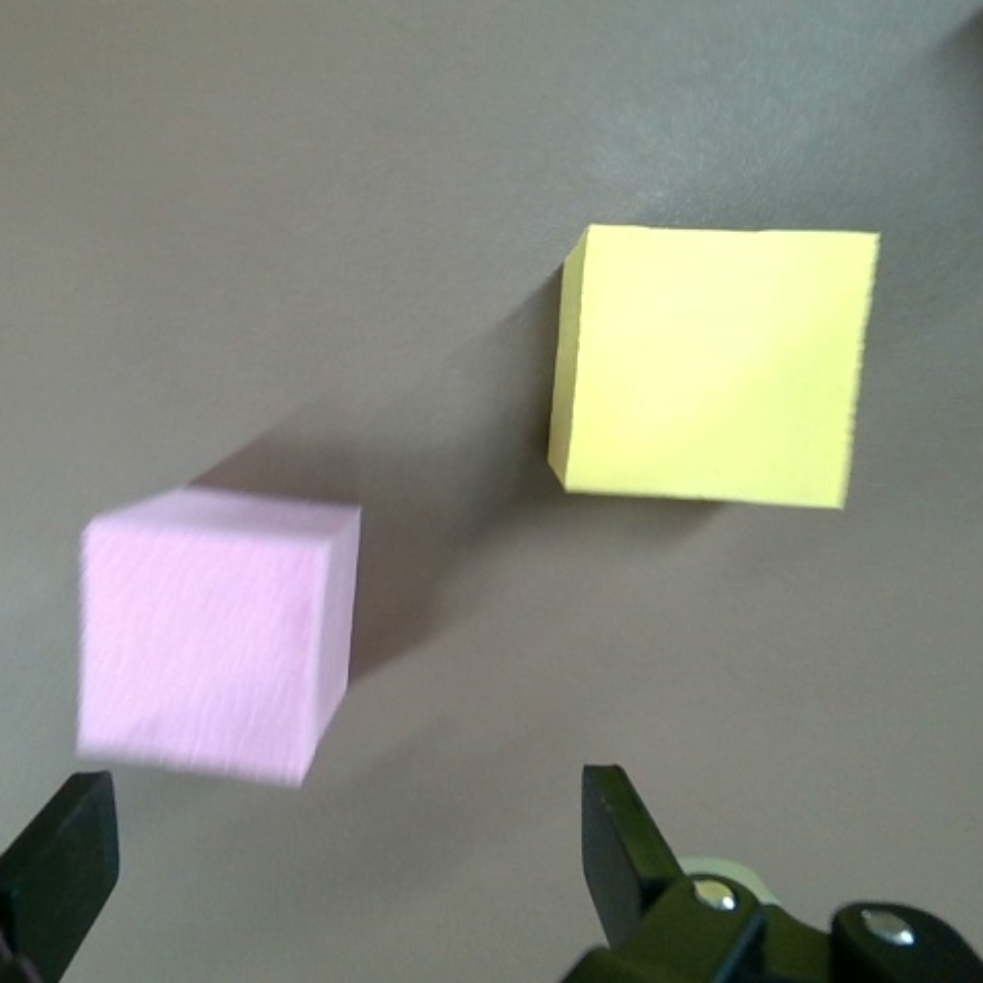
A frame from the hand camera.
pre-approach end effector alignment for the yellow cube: right by 81 mm, up by 89 mm
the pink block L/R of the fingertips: left
